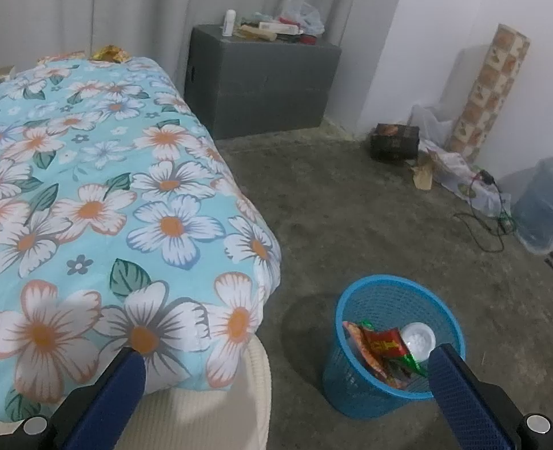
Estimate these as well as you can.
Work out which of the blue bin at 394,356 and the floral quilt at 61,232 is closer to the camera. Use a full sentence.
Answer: The blue bin at 394,356 and the floral quilt at 61,232 differ in depth, and the closer of them is the floral quilt.
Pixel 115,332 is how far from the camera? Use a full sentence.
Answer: Seen from the camera, pixel 115,332 lies at a depth of 0.164 meters.
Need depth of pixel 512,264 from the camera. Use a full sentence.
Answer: Looking through the camera, pixel 512,264 is about 1.127 meters away.
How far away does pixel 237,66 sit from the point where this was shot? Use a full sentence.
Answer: The distance between the lens and pixel 237,66 is 1.184 meters.
